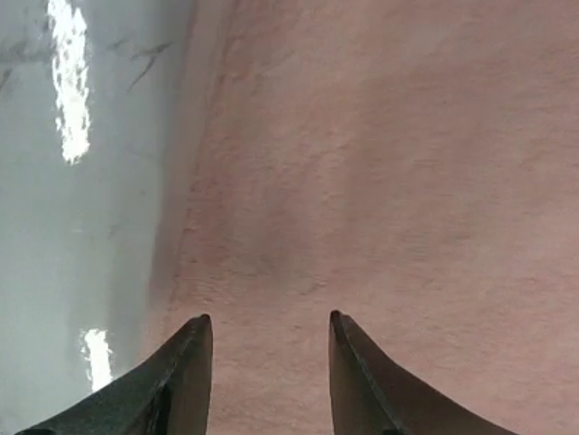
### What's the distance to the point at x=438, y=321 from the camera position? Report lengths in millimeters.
205 millimeters.

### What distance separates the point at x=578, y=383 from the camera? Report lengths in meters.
0.230 meters.

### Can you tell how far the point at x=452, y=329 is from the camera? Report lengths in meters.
0.207 meters.

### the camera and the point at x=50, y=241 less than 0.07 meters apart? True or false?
False.

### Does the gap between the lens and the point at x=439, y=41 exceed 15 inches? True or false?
False.

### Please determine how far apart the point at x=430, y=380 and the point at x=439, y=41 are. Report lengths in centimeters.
12.5 centimeters.

